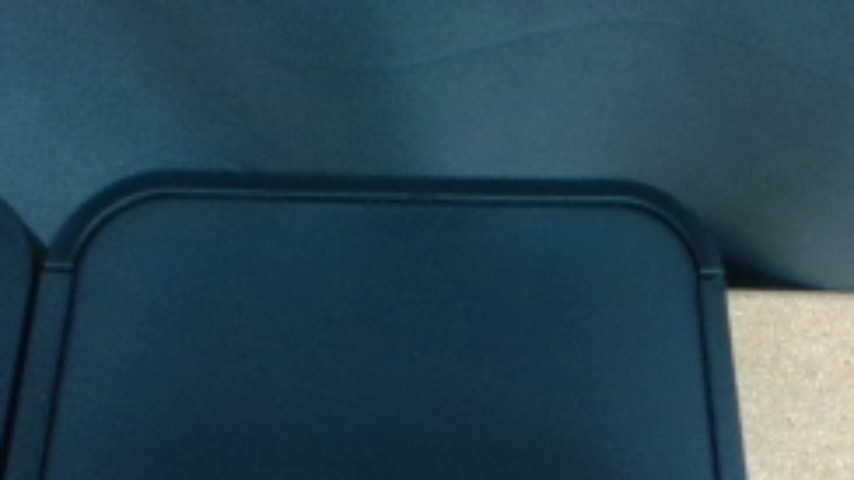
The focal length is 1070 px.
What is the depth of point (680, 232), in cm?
20.1
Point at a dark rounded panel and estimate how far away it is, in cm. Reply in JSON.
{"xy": [390, 415], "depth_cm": 18.0}
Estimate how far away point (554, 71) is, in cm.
36.7
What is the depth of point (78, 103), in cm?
40.2
